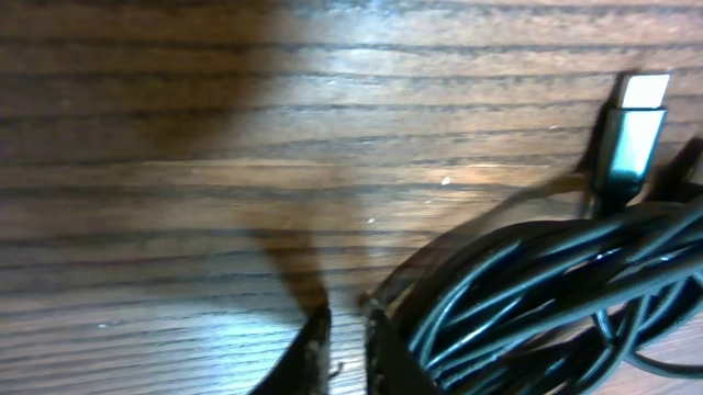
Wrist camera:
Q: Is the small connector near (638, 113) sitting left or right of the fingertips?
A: right
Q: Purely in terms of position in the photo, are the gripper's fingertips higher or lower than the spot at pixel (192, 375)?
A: higher
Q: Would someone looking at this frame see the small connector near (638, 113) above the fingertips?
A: yes
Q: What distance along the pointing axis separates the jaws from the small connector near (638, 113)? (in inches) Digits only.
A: 0.6
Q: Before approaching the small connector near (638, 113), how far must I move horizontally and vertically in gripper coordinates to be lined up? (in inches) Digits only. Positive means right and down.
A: (2.7, -2.1)
